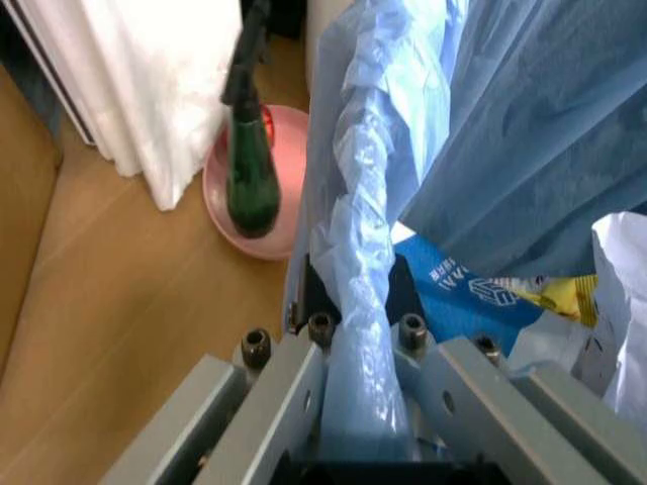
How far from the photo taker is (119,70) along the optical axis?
0.36m

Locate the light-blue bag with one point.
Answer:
[359,263]

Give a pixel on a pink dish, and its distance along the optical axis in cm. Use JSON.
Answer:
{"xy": [224, 219], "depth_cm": 47.7}

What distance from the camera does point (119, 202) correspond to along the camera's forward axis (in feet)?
1.61

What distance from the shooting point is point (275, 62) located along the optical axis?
612 millimetres

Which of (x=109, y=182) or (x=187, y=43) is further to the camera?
(x=109, y=182)

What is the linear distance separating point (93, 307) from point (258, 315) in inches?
8.54

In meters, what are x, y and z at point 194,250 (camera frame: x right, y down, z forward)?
(-0.184, 0.008, 0.472)

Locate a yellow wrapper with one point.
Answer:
(554, 295)

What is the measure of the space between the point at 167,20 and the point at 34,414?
379 millimetres

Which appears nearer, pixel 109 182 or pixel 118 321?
pixel 118 321

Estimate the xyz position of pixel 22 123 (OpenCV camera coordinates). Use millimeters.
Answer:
(-389, -116, 421)

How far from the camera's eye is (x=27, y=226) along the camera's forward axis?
42.8cm

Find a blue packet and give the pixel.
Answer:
[460,293]

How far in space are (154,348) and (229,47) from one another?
0.33m

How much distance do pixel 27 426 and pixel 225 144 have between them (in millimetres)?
367

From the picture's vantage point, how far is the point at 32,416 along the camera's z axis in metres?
0.38

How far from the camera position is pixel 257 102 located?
367 mm

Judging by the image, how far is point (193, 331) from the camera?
432mm

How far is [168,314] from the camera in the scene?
436 millimetres
